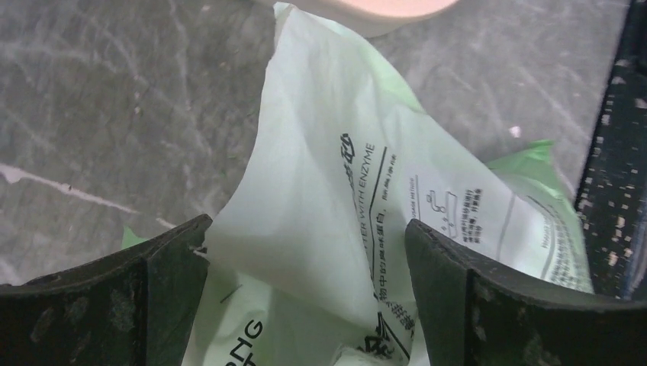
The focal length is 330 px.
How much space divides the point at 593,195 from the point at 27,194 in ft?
1.471

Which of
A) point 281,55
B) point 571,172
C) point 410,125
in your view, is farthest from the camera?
point 571,172

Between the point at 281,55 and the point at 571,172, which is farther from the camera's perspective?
the point at 571,172

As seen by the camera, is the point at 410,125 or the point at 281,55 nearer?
the point at 281,55

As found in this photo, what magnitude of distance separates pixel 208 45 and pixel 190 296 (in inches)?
7.79

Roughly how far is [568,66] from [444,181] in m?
0.240

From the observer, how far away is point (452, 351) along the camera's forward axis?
0.095 metres

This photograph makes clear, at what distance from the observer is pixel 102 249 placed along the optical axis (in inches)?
8.96

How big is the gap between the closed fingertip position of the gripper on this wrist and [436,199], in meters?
0.061

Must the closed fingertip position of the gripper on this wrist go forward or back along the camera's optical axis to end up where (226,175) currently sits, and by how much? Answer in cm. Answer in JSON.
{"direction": "forward", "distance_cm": 9.5}

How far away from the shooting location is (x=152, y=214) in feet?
0.769

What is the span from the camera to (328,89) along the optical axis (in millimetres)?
124

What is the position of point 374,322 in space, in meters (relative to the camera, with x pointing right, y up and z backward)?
(0.018, -0.048, -0.114)

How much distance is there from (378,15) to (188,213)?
0.182 metres

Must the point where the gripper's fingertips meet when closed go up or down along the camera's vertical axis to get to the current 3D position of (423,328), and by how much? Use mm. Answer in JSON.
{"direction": "down", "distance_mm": 36}

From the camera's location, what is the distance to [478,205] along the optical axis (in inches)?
6.33

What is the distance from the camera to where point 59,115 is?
0.752 feet

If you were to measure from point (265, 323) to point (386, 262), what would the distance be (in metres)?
0.056

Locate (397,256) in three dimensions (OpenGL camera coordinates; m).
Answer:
(0.032, -0.031, -0.142)

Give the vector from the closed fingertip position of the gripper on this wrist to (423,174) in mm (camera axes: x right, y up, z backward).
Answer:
(54, 22, -5)

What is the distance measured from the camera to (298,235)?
0.105 metres

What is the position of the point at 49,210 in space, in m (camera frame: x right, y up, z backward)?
(-0.188, -0.018, -0.224)

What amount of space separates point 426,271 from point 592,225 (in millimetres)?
264

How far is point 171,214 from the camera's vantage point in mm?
236

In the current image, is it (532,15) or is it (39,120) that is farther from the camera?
(532,15)

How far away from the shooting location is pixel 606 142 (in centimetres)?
29.6

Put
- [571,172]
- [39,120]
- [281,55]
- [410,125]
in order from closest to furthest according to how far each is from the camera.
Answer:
[281,55], [410,125], [39,120], [571,172]
